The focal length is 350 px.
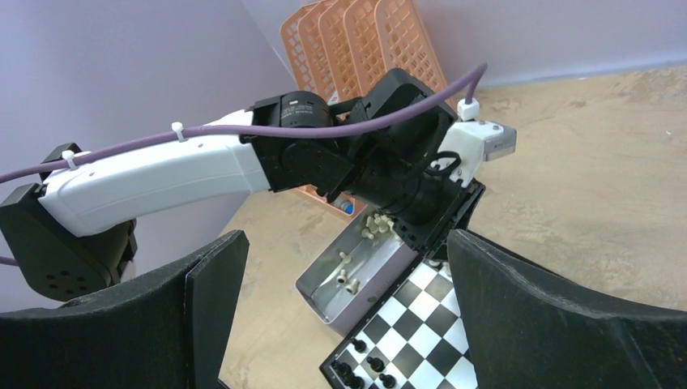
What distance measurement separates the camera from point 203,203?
866 mm

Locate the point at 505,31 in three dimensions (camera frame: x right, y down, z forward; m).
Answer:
(0.282, -0.308, 0.635)

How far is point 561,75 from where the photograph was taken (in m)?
0.65

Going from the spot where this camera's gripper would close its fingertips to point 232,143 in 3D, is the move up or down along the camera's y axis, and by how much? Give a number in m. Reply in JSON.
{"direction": "up", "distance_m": 0.060}

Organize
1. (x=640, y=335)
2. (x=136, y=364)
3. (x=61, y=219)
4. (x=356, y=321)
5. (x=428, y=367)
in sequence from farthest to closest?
(x=356, y=321) → (x=428, y=367) → (x=61, y=219) → (x=136, y=364) → (x=640, y=335)

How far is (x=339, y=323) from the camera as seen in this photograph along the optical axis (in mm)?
486

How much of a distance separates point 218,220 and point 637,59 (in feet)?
3.00

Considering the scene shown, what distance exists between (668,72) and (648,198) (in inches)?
9.56

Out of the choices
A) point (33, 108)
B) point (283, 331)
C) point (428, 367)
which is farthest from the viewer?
point (33, 108)

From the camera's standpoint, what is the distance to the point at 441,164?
36.1 centimetres

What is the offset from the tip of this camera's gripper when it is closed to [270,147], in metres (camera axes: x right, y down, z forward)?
(-0.061, -0.056, 0.127)

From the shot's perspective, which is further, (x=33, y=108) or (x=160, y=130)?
(x=160, y=130)

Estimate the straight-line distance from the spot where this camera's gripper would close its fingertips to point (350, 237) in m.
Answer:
0.45

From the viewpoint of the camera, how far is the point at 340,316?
18.97 inches

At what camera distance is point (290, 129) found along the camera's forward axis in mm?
262

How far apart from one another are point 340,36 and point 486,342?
702 millimetres

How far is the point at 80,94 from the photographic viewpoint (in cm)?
67.3

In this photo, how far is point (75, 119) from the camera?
671mm

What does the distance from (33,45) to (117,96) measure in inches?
5.60

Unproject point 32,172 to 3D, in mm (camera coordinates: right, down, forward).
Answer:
(-272, -24, 298)

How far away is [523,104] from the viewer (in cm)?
63.1

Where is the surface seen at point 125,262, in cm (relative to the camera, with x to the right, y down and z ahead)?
(-24.0, 6.6, 37.1)

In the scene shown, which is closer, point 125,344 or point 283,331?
point 125,344

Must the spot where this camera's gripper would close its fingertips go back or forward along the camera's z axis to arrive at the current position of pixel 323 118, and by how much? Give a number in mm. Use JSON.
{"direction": "forward", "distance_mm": 134}

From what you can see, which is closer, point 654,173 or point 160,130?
point 654,173

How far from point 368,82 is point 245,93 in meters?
0.41

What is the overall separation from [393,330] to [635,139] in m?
0.42
